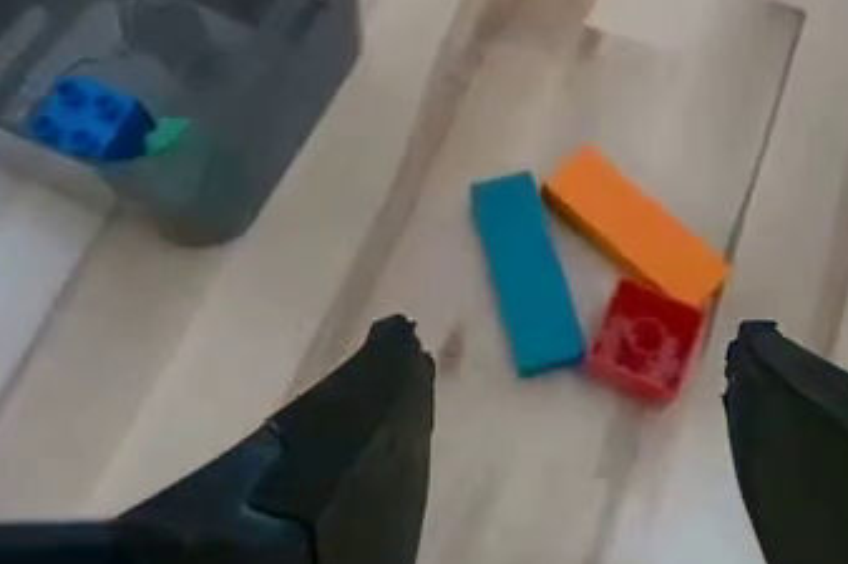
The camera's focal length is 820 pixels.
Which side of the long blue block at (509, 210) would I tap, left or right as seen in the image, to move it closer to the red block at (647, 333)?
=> Left
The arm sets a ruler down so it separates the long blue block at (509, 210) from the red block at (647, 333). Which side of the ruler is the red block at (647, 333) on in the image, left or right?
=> Right
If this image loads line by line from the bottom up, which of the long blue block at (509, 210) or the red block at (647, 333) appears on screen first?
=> The red block
